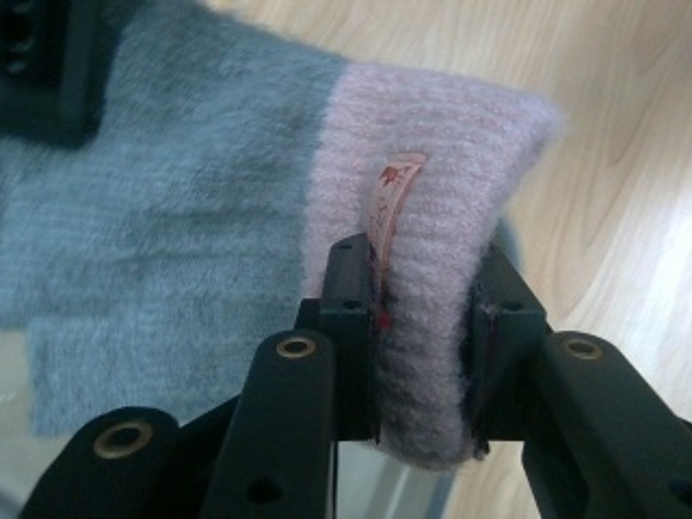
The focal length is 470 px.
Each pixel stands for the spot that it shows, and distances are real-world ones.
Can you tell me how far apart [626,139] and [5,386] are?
379 millimetres

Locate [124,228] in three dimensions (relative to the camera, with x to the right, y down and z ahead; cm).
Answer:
(-6.1, -0.9, 13.3)

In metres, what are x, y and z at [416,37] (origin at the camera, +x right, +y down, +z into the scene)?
(0.047, -0.147, 0.308)

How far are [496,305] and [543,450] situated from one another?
0.076 ft

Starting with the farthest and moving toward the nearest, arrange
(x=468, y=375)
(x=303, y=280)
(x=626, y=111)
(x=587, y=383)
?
(x=626, y=111)
(x=303, y=280)
(x=468, y=375)
(x=587, y=383)

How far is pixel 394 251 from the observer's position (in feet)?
0.313

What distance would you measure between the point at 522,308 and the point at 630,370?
0.70 inches

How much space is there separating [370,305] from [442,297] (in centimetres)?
1.6

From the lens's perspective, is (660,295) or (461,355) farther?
(660,295)

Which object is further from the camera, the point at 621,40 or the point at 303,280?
the point at 621,40

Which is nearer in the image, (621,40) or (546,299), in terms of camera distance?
(546,299)

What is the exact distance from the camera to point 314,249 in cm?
12.3

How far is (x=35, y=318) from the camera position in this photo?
135 millimetres

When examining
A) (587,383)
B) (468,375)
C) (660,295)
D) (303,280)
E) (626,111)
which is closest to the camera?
(587,383)

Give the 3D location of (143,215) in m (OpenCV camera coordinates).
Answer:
(-0.056, -0.012, 0.132)

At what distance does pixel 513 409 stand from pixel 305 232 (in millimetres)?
69

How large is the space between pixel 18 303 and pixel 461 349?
0.127 m

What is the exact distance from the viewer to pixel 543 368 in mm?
70

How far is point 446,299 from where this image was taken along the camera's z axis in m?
0.088

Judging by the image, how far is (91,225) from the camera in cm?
13.4

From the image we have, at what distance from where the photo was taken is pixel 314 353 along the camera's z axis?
0.071 metres

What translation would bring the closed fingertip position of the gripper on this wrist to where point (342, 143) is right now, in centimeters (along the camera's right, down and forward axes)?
(-1.6, -3.9, 1.6)

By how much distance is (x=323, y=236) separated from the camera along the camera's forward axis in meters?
0.122

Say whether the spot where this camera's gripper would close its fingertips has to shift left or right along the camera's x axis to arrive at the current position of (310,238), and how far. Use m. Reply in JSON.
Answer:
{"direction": "left", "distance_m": 0.024}

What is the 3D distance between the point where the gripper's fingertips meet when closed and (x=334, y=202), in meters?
0.030

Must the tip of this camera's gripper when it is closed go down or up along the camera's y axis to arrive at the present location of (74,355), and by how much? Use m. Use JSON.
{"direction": "down", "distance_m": 0.018}

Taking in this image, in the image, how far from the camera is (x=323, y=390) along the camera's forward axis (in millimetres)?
63
